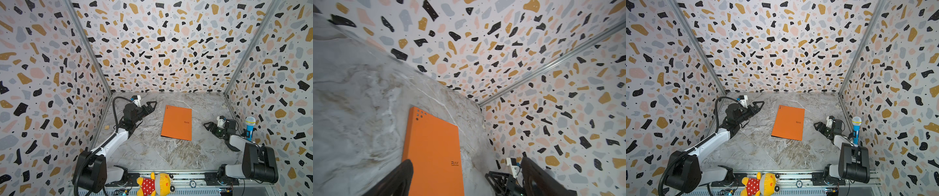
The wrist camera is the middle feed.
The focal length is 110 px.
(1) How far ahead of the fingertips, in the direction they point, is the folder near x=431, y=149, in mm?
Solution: roughly 194 millimeters
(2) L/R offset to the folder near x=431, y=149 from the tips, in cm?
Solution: 11.1 centimeters to the left
